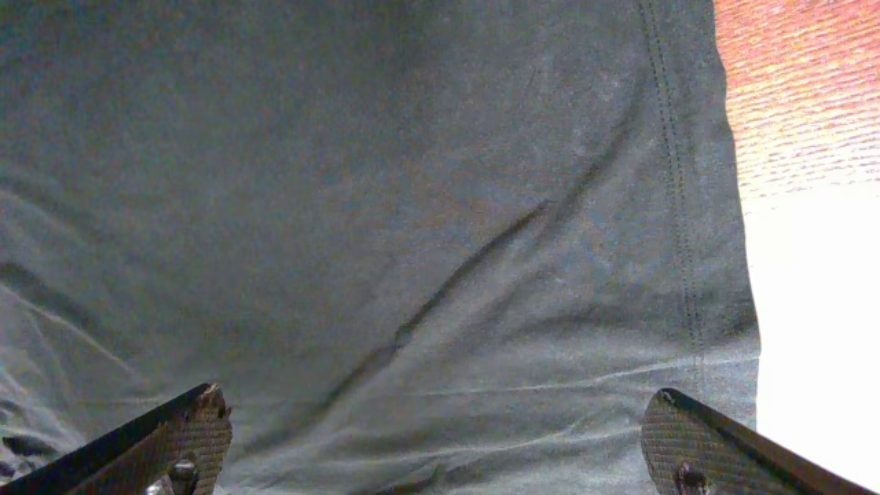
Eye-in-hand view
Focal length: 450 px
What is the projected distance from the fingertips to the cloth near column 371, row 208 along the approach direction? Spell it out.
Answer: fourteen centimetres
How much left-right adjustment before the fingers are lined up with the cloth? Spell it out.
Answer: three centimetres to the left
